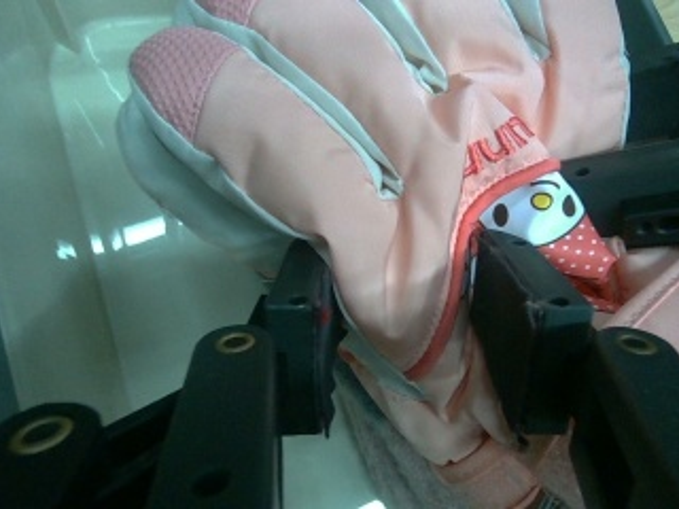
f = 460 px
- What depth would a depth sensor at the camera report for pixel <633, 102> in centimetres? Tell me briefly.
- 12 centimeters from the camera.
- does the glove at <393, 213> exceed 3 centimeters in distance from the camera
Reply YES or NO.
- YES
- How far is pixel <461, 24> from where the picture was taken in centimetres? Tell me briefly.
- Estimated at 9 centimeters.
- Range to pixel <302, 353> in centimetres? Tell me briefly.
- About 7 centimeters.
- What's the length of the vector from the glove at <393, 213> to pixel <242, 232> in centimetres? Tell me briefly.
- Approximately 3 centimeters.
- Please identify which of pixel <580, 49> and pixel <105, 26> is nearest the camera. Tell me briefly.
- Closer: pixel <580, 49>
